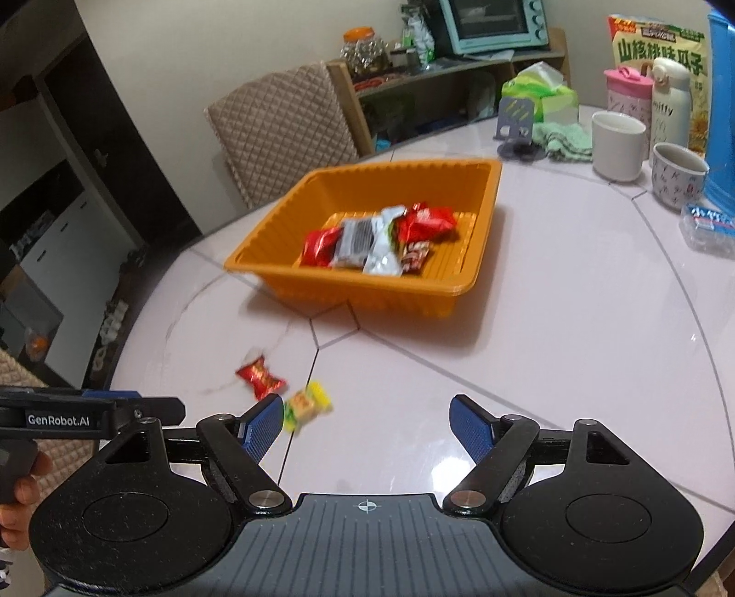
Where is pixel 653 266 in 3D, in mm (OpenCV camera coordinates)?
(304, -55, 268)

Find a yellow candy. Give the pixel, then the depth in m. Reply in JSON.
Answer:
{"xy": [309, 404], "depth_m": 0.280}

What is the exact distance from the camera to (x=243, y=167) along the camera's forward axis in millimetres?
1047

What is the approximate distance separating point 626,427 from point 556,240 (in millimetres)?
220

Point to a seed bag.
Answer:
[655,52]

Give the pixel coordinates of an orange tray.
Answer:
(368, 290)

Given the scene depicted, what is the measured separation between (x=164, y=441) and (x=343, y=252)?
1.081 ft

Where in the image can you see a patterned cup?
(679,182)

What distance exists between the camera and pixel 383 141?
108.5 cm

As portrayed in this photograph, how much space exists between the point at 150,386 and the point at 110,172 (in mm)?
2989

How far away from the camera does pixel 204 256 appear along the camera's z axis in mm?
552

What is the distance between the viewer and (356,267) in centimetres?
38.6

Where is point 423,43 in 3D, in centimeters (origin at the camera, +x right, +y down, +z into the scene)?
(20.6, -101.4, 95.8)

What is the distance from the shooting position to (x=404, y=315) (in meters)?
0.330

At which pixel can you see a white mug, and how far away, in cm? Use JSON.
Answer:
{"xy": [617, 145], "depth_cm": 32.2}

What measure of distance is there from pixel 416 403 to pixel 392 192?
28.2 centimetres

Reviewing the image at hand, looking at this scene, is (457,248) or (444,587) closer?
(444,587)

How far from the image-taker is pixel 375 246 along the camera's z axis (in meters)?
0.373

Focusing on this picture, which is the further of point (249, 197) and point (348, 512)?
point (249, 197)

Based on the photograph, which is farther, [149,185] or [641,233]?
[149,185]

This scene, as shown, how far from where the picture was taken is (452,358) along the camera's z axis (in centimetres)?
28.4

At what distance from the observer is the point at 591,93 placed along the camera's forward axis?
892mm

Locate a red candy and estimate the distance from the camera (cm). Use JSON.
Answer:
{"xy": [261, 377], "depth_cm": 30.8}
